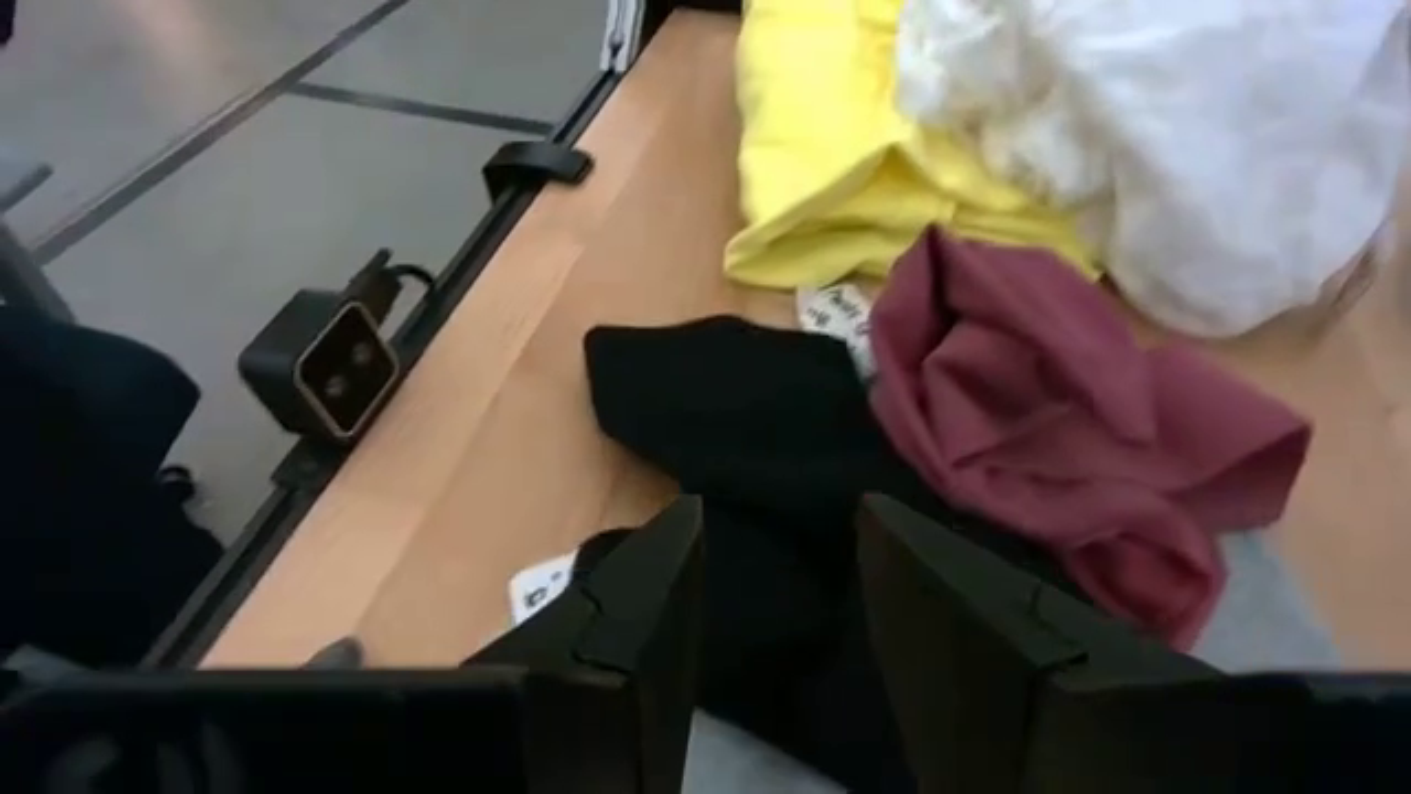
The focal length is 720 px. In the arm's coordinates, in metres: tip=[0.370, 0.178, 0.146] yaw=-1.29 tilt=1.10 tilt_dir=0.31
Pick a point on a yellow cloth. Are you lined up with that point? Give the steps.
Yellow cloth: pixel (854, 175)
Spot straight below the gripper: (765, 750)
Offset right in the picture: about 0.052 m
Offset up in the picture: about 0.237 m
Picture right, in the arm's axes = (cos(yaw), sin(yaw)) = (cos(-1.29), sin(-1.29)) = (0.277, -0.961)
Picture up, in the arm's axes = (-sin(yaw), cos(yaw)) = (0.961, 0.277)
Move = offset right * picture right + offset up * picture up = 0.052 * (0.277, -0.961) + 0.237 * (0.961, 0.277) = (0.242, 0.016) m
Goal = tip + move = (0.370, 0.178) + (0.242, 0.016) = (0.612, 0.194) m
Distance to move = sqrt(0.242^2 + 0.016^2) = 0.243 m
Lined up (within 0.02 m)? 0.243 >= 0.02, so no
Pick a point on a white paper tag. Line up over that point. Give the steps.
White paper tag: pixel (541, 576)
Spot straight below the gripper: (765, 750)
Offset right in the picture: about -0.077 m
Offset up in the picture: about 0.067 m
Picture right, in the arm's axes = (cos(yaw), sin(yaw)) = (cos(-1.29), sin(-1.29)) = (0.277, -0.961)
Picture up, in the arm's axes = (-sin(yaw), cos(yaw)) = (0.961, 0.277)
Move = offset right * picture right + offset up * picture up = -0.077 * (0.277, -0.961) + 0.067 * (0.961, 0.277) = (0.043, 0.093) m
Goal = tip + move = (0.370, 0.178) + (0.043, 0.093) = (0.413, 0.271) m
Distance to move = sqrt(0.043^2 + 0.093^2) = 0.102 m
Lined up already (within 0.02 m)? 0.102 >= 0.02, so no
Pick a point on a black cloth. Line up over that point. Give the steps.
Black cloth: pixel (728, 395)
Spot straight below the gripper: (765, 750)
Offset right in the picture: about -0.008 m
Offset up in the picture: about 0.122 m
Picture right, in the arm's axes = (cos(yaw), sin(yaw)) = (cos(-1.29), sin(-1.29)) = (0.277, -0.961)
Picture up, in the arm's axes = (-sin(yaw), cos(yaw)) = (0.961, 0.277)
Move = offset right * picture right + offset up * picture up = -0.008 * (0.277, -0.961) + 0.122 * (0.961, 0.277) = (0.115, 0.041) m
Goal = tip + move = (0.370, 0.178) + (0.115, 0.041) = (0.485, 0.219) m
Distance to move = sqrt(0.115^2 + 0.041^2) = 0.122 m
Lined up already (within 0.02 m)? 0.122 >= 0.02, so no
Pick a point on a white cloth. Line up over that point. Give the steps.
White cloth: pixel (1198, 120)
Spot straight below the gripper: (765, 750)
Offset right in the picture: about 0.181 m
Offset up in the picture: about 0.214 m
Picture right, in the arm's axes = (cos(yaw), sin(yaw)) = (cos(-1.29), sin(-1.29)) = (0.277, -0.961)
Picture up, in the arm's axes = (-sin(yaw), cos(yaw)) = (0.961, 0.277)
Move = offset right * picture right + offset up * picture up = 0.181 * (0.277, -0.961) + 0.214 * (0.961, 0.277) = (0.256, -0.115) m
Goal = tip + move = (0.370, 0.178) + (0.256, -0.115) = (0.626, 0.063) m
Distance to move = sqrt(0.256^2 + (-0.115)^2) = 0.281 m
Lined up already (within 0.02 m)? 0.281 >= 0.02, so no
